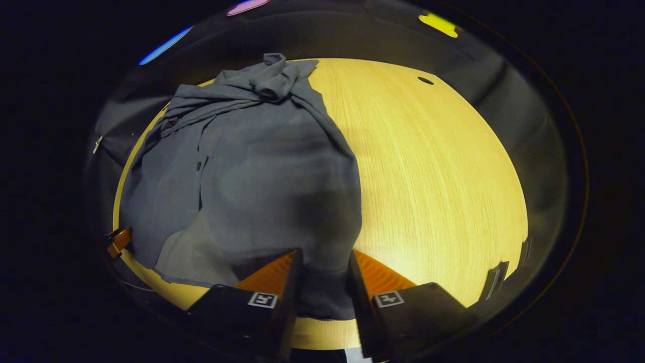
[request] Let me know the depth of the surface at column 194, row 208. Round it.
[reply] 15 cm
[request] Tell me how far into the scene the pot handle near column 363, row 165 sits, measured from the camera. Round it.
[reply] I can't see the pot handle here.
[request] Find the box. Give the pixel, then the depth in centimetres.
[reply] I can't tell, because I don't see any box.
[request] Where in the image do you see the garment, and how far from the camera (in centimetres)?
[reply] column 262, row 171, 17 cm
